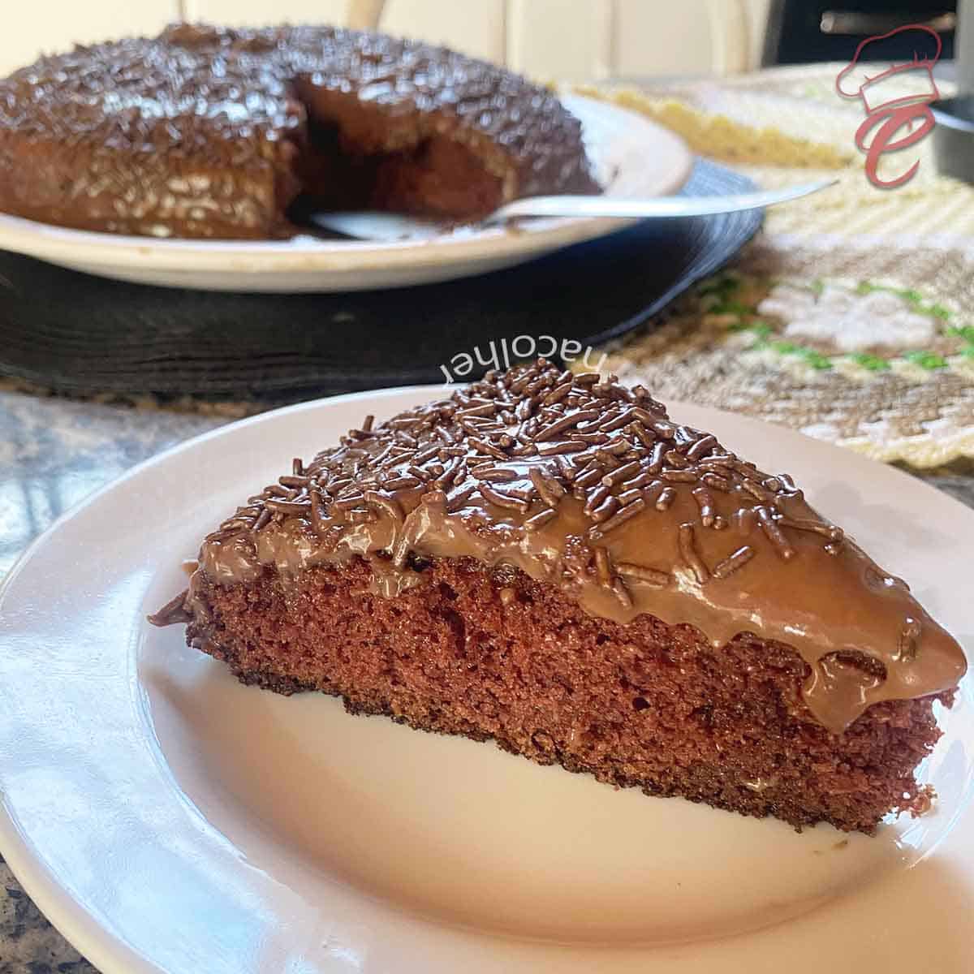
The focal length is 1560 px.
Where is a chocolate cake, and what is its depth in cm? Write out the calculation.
Position in the image: (584, 600)
Edge pixels: (222, 524), (953, 693)
Span in pixels = sqrt((953 - 222)^2 + (693 - 524)^2) = 750 px
True span: about 10.5 cm
Distance = focal length * true span / span in pixels = 1560 * 10.5 / 750 = 21.8 cm
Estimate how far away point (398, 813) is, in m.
0.211
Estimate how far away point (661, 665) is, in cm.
21.7
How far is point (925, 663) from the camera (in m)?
0.201
